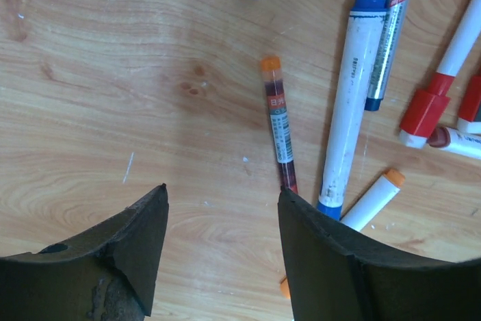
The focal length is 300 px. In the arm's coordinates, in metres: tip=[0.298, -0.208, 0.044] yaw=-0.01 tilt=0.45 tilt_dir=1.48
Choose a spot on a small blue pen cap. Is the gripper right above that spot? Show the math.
Small blue pen cap: pixel (366, 6)
Going straight down, the gripper lands at: (221, 164)
Error right in the image ≈ 0.063 m
Error up in the image ≈ 0.087 m
Image right, in the arm's axes = (cos(yaw), sin(yaw)) = (cos(-0.01), sin(-0.01)) = (1.000, -0.010)
Image up, in the arm's axes = (-sin(yaw), cos(yaw)) = (0.010, 1.000)
Move = error right · image right + error up · image up = 0.063 · (1.000, -0.010) + 0.087 · (0.010, 1.000) = (0.064, 0.086) m
New position = tip + move = (0.298, -0.208) + (0.064, 0.086) = (0.362, -0.122) m
Length of the move = √(0.064² + 0.086²) = 0.107 m
Lined up (within 0.02 m)? 0.107 ≥ 0.02, so no
